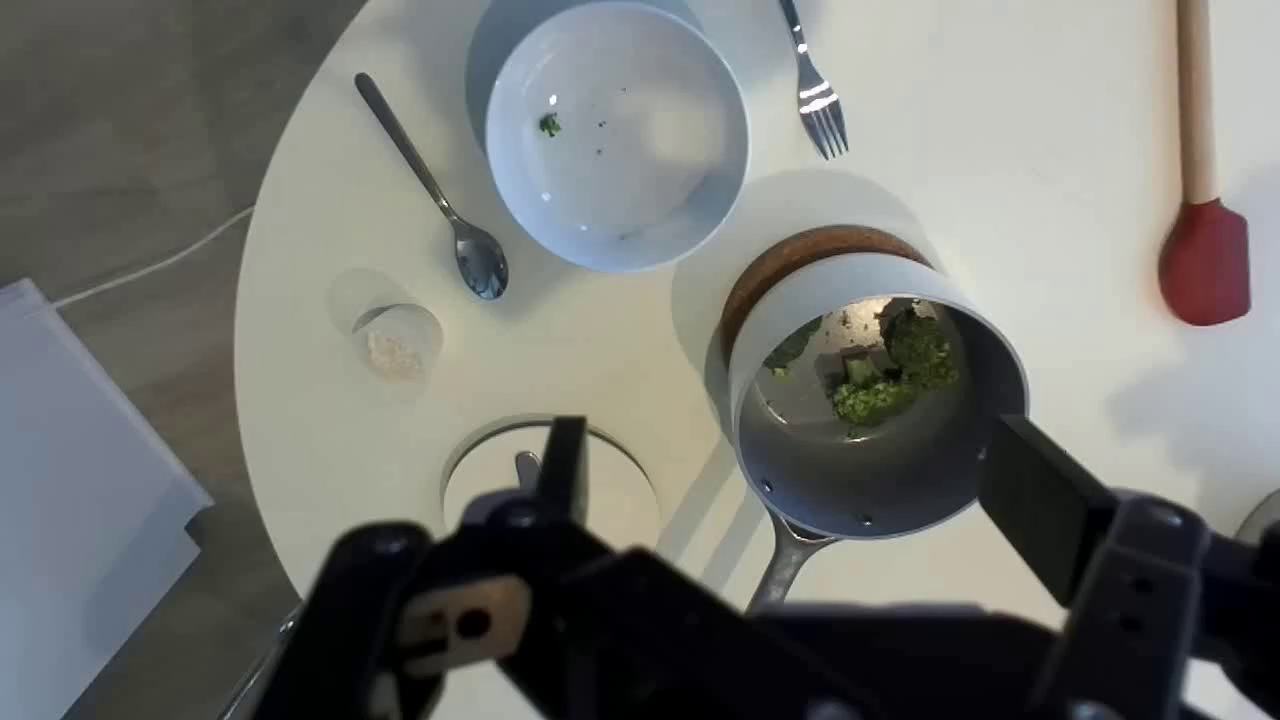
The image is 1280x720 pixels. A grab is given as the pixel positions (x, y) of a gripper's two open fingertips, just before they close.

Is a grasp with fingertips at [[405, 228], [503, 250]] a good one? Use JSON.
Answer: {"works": false, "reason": "slips"}

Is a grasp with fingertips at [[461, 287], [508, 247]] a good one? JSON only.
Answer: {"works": true}

